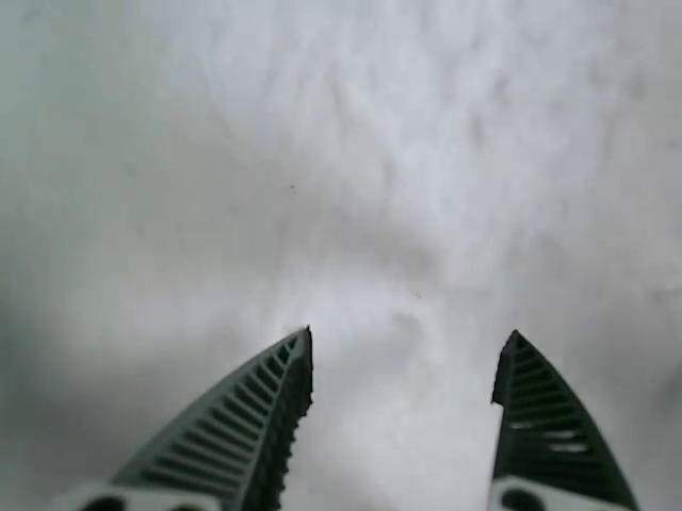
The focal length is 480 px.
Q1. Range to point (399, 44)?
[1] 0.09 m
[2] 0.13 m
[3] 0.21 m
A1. 2

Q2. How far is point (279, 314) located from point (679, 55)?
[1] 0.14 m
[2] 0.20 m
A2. 1

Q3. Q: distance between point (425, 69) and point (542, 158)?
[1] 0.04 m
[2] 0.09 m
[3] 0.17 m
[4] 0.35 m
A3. 1

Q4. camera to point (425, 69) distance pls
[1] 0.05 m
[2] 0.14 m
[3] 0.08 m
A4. 2

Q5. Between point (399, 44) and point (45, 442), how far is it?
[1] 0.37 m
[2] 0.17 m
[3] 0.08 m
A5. 2

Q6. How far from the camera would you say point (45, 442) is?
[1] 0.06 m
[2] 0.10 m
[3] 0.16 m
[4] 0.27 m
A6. 3

